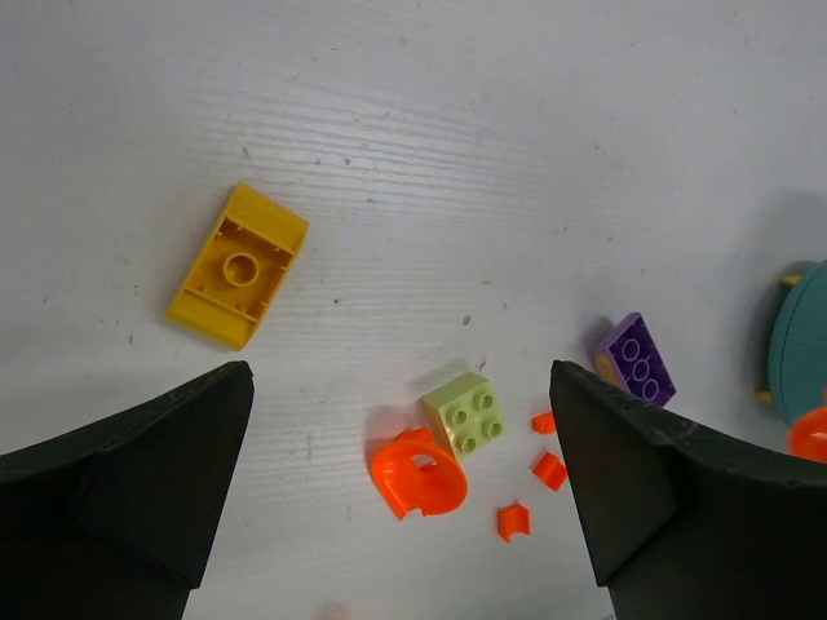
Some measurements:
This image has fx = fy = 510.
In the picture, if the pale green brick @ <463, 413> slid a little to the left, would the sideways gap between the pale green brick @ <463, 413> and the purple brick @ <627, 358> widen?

yes

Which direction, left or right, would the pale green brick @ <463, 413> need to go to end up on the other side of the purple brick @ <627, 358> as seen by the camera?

right

